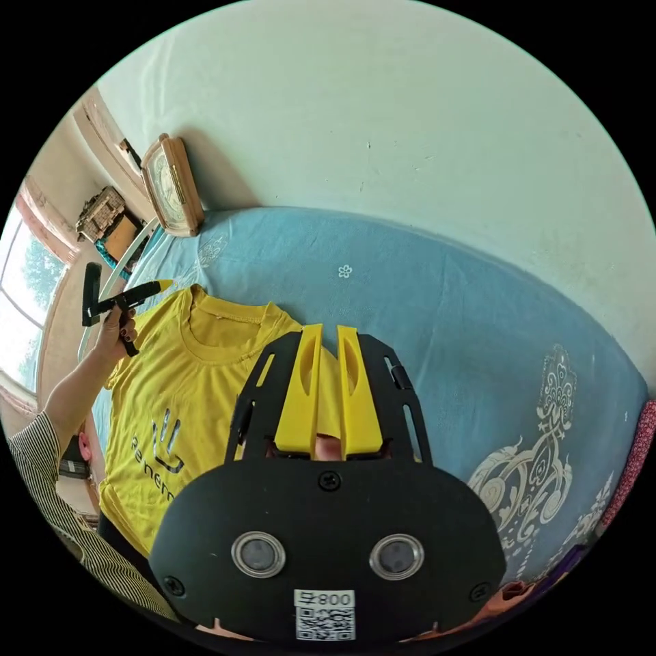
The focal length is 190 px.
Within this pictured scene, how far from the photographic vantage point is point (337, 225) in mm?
382

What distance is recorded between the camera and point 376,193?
340 millimetres

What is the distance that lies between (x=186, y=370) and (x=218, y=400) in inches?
5.04

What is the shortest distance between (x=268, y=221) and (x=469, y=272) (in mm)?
496

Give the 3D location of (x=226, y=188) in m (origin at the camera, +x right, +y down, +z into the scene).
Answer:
(-0.366, -0.504, 0.497)

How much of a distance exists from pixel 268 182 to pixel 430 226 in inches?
17.69

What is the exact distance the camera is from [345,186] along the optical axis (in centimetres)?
35.9

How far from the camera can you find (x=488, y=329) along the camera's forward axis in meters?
0.240

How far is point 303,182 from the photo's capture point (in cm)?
39.5

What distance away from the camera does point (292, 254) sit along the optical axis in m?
0.382

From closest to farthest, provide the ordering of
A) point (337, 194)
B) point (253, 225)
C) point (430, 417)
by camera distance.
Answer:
point (430, 417) < point (337, 194) < point (253, 225)

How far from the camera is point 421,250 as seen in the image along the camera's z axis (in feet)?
1.026

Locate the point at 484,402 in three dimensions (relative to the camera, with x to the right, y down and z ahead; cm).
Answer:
(21.8, 9.8, 20.8)

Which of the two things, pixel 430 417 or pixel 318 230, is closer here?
pixel 430 417

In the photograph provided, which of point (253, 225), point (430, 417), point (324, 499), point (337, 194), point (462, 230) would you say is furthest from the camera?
point (253, 225)

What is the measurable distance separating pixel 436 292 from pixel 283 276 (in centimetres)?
28.4

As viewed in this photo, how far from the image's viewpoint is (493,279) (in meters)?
0.264

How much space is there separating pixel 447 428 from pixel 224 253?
62.3 cm

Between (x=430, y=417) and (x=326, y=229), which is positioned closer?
(x=430, y=417)

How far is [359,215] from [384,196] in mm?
73

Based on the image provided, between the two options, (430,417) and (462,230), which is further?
(462,230)

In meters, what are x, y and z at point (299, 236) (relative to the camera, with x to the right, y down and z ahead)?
(-0.071, -0.218, 0.398)

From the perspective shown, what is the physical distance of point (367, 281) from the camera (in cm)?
31.5
